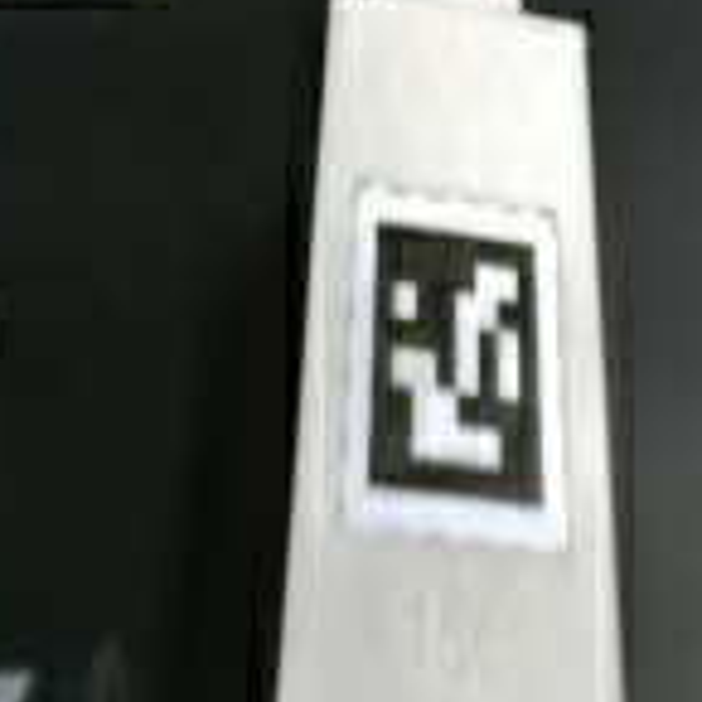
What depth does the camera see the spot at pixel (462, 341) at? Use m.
0.088

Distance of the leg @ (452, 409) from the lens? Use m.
0.086

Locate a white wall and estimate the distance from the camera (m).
White wall not visible.

